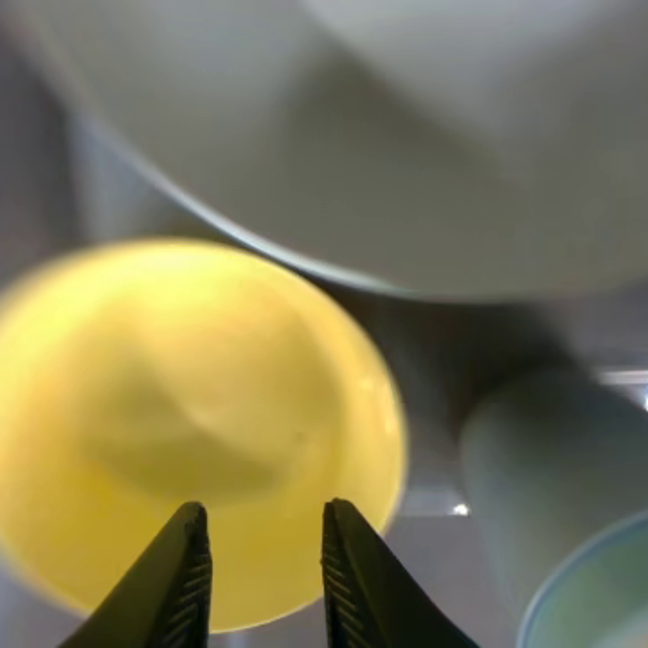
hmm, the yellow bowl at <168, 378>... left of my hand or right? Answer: left
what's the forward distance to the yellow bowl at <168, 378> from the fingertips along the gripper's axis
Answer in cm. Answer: around 9 centimetres
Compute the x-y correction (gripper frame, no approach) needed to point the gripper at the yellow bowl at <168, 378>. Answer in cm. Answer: 3 centimetres to the left, then 3 centimetres down
